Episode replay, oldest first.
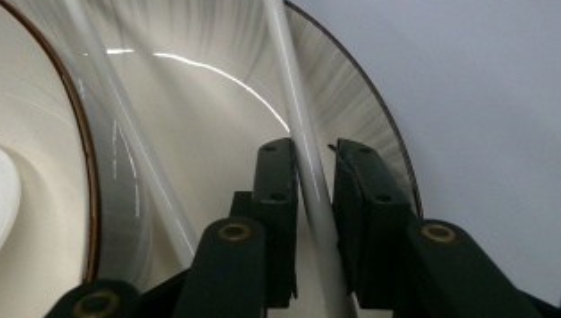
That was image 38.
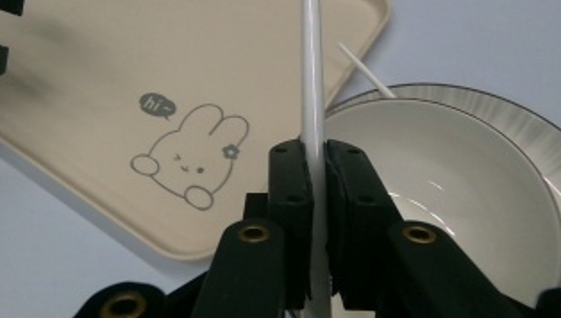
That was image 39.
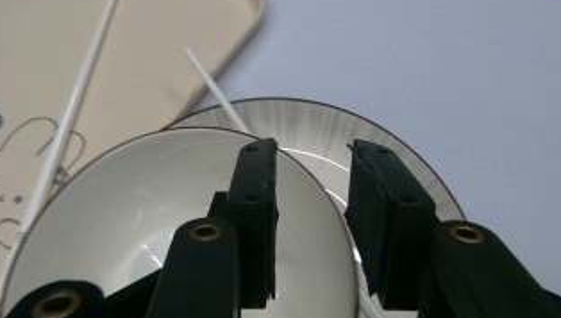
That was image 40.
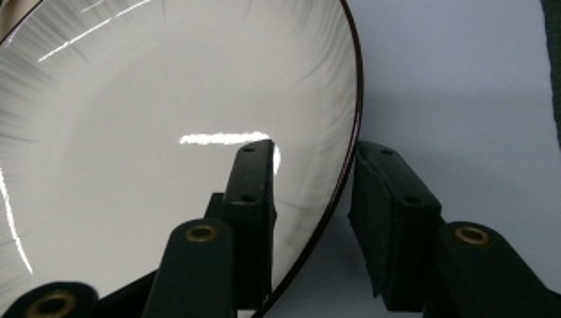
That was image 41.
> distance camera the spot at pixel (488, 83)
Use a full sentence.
The spot at pixel (488, 83) has a depth from the camera of 13.4 cm.
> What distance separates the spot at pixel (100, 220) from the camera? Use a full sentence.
The distance from the camera to the spot at pixel (100, 220) is 16.1 cm.
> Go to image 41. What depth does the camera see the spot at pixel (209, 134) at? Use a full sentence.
The photo places the spot at pixel (209, 134) at a depth of 15.7 cm.
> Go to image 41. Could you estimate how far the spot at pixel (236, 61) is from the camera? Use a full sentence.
The z-distance from the camera to the spot at pixel (236, 61) is 16.1 cm.
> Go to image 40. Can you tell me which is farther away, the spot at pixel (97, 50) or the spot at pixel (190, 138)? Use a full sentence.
Between the spot at pixel (97, 50) and the spot at pixel (190, 138), the more distant from the lens is the spot at pixel (97, 50).
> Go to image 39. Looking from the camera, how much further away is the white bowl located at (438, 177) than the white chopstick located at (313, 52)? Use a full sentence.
The range offset of the white bowl located at (438, 177) beyond the white chopstick located at (313, 52) is 8.5 cm.
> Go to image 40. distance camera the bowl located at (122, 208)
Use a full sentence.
The distance between the lens and the bowl located at (122, 208) is 15.8 cm.
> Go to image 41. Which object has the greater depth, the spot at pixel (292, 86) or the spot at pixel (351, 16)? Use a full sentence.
Comparing the spot at pixel (292, 86) with the spot at pixel (351, 16), the object at greater depth is the spot at pixel (292, 86).
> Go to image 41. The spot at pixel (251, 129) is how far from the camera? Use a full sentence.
The camera is separated from the spot at pixel (251, 129) by 15.2 cm.
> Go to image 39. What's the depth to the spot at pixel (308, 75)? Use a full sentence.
The spot at pixel (308, 75) lies at roughly 11.1 cm from the camera.
